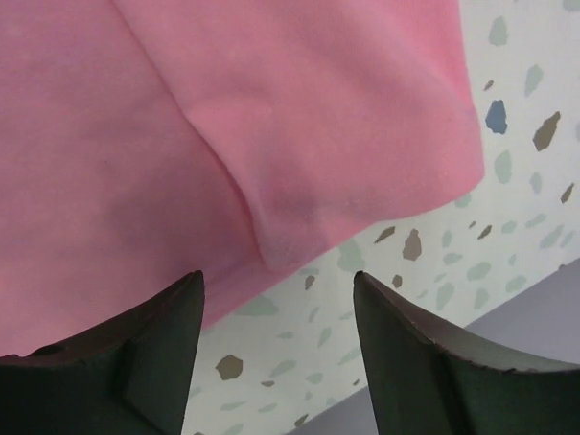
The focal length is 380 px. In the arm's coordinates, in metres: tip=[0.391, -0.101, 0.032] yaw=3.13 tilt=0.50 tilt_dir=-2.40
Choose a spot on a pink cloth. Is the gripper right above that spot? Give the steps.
Pink cloth: pixel (154, 141)
Spot straight below the gripper: (268, 267)
Gap right in the picture ≈ -0.036 m
Gap up in the picture ≈ 0.055 m
Picture right, in the arm's axes = (cos(yaw), sin(yaw)) = (cos(3.13), sin(3.13)) = (-1.000, 0.012)
Picture up, in the arm's axes = (-sin(yaw), cos(yaw)) = (-0.012, -1.000)
Move = gap right × picture right + gap up × picture up = -0.036 × (-1.000, 0.012) + 0.055 × (-0.012, -1.000) = (0.035, -0.055) m
New position = tip + move = (0.391, -0.101) + (0.035, -0.055) = (0.426, -0.156) m
Distance to move = √(0.035² + (-0.055)²) = 0.065 m
Lined up (within 0.02 m)? 0.065 ≥ 0.02, so no
